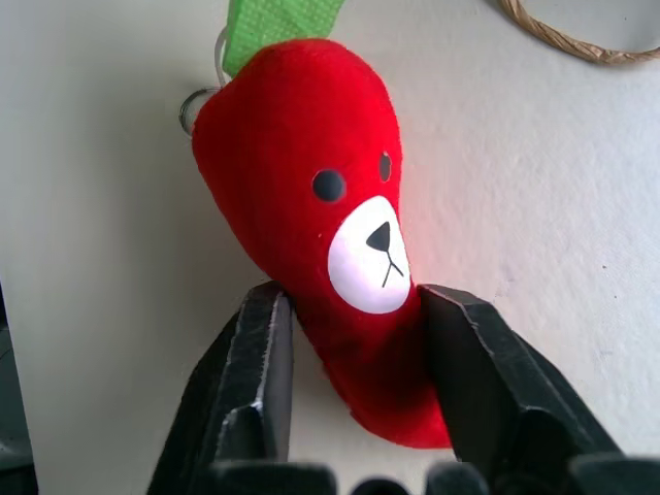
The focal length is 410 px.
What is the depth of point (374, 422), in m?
0.091
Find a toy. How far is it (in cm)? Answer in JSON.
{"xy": [296, 144], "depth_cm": 7.7}
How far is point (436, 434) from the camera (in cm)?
9.3
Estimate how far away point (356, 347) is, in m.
0.086
